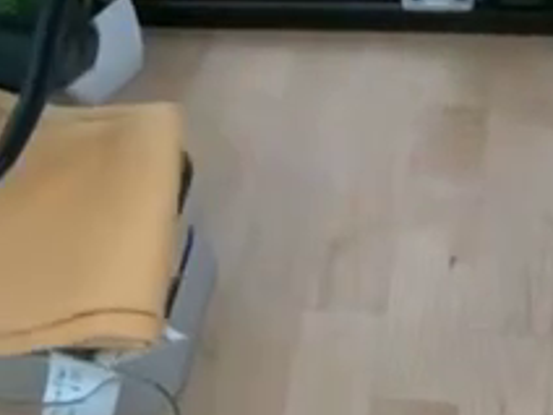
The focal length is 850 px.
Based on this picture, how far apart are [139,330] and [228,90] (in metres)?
0.31

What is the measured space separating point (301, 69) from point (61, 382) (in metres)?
0.30

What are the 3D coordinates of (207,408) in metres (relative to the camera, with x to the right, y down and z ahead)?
(-0.039, 0.113, 0.469)

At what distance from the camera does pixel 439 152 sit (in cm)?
54.8

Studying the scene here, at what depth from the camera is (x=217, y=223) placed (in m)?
0.55

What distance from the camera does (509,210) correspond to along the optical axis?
511 millimetres

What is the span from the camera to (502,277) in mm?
484

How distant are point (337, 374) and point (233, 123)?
0.678 ft

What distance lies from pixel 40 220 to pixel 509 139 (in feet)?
1.03

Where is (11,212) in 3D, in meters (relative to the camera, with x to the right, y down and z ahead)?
(-0.107, 0.003, 0.352)

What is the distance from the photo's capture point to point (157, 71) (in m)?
0.64

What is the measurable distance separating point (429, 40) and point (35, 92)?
0.36 m

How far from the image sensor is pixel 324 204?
0.54 metres

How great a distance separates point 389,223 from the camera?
522mm

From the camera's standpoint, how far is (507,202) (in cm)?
51.5

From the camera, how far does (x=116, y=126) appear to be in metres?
0.37

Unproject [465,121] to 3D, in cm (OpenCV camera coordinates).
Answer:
(12.5, -5.5, 55.9)
